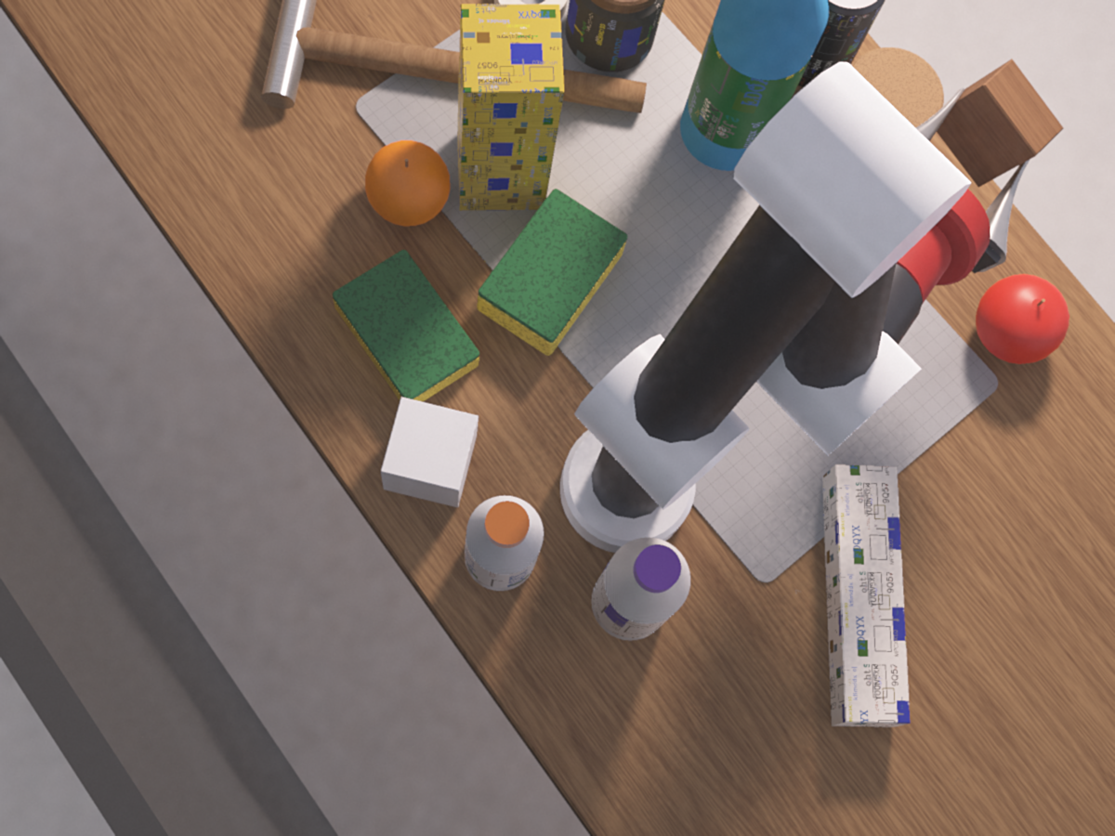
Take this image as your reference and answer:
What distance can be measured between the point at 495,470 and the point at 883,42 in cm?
133.1

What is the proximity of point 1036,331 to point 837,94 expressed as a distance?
508 mm

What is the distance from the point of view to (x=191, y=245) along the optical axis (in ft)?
3.733

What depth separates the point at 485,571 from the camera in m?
1.020

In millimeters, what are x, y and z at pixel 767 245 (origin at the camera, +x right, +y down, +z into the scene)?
(104, -85, 718)

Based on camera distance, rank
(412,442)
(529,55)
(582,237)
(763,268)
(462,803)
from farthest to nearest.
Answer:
(462,803), (582,237), (412,442), (529,55), (763,268)

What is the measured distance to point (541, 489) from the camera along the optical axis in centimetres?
110.6

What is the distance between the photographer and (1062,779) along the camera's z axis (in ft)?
3.533

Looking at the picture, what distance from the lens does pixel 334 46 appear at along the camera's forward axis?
1.165m

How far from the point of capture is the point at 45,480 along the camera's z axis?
1239 mm

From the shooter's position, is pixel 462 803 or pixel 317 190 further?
pixel 462 803

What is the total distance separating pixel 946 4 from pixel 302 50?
1340 mm

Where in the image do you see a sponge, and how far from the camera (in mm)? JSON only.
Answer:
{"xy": [551, 271], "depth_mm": 1112}

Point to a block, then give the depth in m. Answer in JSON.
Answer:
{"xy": [429, 451], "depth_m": 1.048}

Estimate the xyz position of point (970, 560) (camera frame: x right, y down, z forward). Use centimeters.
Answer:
(31.8, 11.0, 111.7)

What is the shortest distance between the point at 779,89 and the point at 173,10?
504mm

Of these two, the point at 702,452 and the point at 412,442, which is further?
the point at 412,442

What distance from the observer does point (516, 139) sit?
3.427 feet

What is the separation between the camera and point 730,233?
1174 mm
